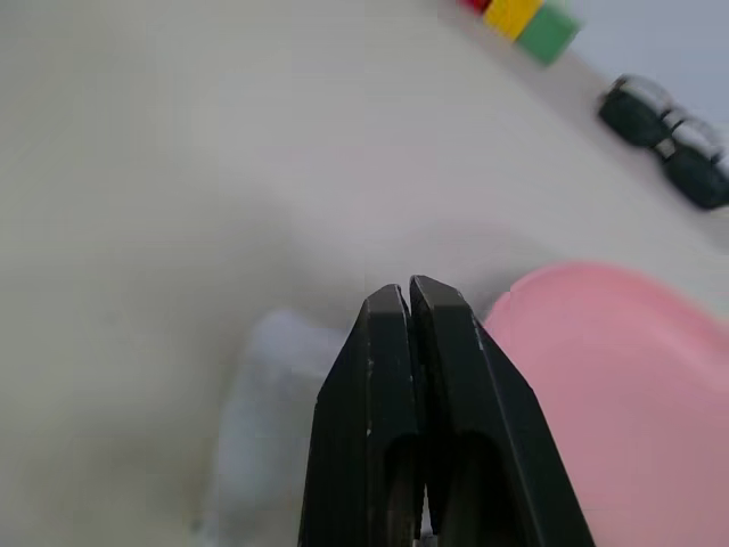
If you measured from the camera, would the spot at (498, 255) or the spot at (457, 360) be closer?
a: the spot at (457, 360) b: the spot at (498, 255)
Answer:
a
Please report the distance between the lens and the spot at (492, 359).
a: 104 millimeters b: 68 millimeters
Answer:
b
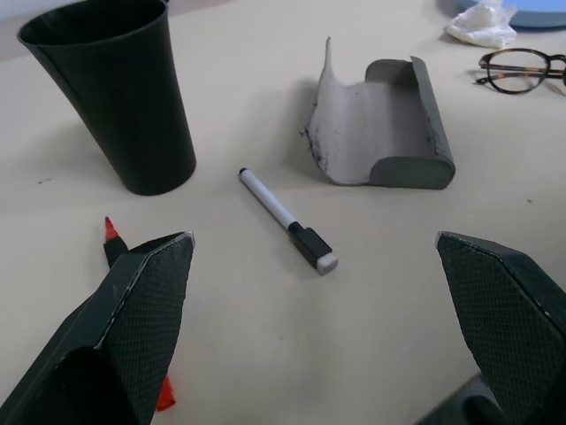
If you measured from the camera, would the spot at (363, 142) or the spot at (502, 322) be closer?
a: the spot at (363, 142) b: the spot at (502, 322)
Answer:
b
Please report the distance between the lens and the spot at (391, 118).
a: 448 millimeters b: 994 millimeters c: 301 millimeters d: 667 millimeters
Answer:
c
